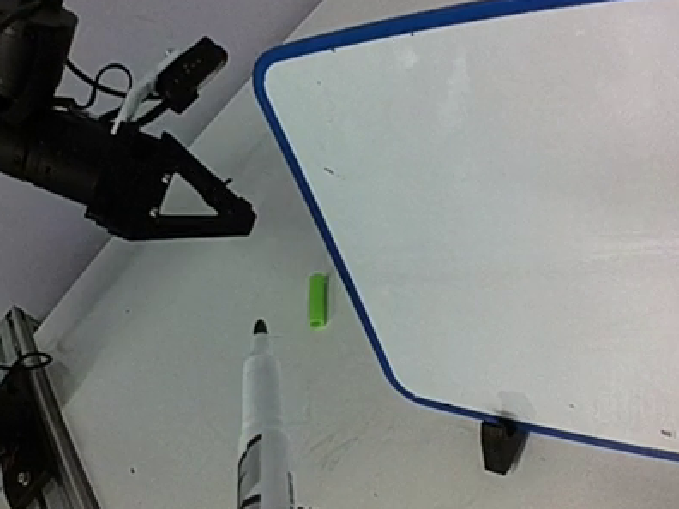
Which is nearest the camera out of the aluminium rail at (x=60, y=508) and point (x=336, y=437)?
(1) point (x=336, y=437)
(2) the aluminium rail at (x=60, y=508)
(1)

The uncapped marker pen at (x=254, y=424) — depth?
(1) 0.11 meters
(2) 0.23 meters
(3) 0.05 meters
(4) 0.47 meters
(1)

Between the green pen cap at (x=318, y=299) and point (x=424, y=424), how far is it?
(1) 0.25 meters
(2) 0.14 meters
(2)

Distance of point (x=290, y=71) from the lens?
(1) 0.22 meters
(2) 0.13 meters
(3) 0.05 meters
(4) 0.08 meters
(1)

